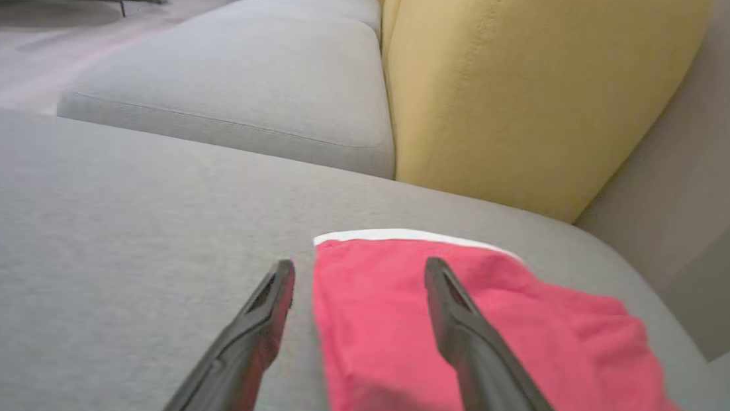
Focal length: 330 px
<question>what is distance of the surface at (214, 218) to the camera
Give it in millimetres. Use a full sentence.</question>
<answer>In camera coordinates, the surface at (214, 218) has a depth of 264 mm.</answer>
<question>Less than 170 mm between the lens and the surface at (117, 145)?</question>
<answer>Nope</answer>
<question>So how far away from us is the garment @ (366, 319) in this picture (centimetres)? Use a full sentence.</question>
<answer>The garment @ (366, 319) is at a depth of 17.1 cm.</answer>
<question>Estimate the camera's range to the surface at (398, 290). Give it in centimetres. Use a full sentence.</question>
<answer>From where the picture was taken, the surface at (398, 290) is about 19.2 cm away.</answer>
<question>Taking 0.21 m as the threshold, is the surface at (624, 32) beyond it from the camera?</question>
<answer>Yep</answer>
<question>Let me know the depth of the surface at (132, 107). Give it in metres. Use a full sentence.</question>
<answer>The range from the camera to the surface at (132, 107) is 0.494 m.</answer>
